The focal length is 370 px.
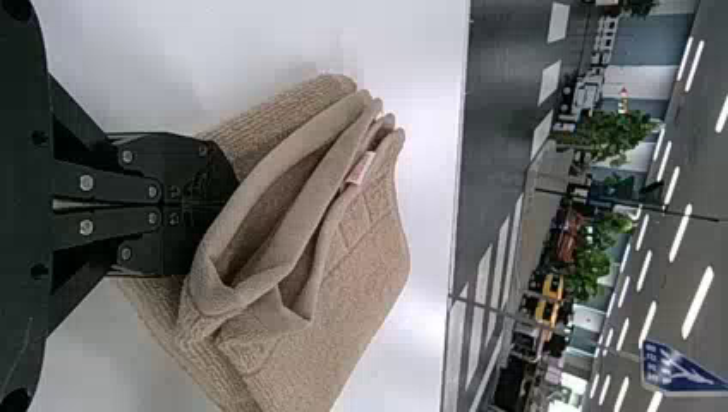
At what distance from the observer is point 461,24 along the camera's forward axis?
0.431 m

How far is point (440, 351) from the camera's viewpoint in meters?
0.647

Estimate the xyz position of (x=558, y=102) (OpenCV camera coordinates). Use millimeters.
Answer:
(4197, -2208, 7967)

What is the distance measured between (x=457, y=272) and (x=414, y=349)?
3481 mm

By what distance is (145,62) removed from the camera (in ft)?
0.538

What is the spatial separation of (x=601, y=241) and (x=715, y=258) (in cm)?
475.0

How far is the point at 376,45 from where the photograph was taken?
29.7cm

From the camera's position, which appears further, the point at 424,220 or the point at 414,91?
the point at 424,220

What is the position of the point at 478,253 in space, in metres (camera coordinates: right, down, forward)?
(1.359, 0.583, 4.435)

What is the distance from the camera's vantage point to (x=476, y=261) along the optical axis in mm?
4400

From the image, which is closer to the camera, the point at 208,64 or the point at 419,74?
the point at 208,64

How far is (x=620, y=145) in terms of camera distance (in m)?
7.597

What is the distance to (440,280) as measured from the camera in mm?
568

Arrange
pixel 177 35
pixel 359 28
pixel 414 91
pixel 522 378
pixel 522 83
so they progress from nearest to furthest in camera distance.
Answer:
pixel 177 35 → pixel 359 28 → pixel 414 91 → pixel 522 83 → pixel 522 378

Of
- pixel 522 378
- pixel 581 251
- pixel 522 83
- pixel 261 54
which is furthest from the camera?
pixel 581 251

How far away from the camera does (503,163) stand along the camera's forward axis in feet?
15.018

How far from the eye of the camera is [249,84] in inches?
8.23

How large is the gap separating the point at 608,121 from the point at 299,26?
9545 mm

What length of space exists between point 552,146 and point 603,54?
16.125ft

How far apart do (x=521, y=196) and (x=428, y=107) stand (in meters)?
6.150

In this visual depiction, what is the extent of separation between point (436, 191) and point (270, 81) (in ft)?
0.988

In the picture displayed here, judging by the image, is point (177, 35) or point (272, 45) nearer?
point (177, 35)

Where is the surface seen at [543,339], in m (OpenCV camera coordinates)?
(3.289, 2.474, 6.780)
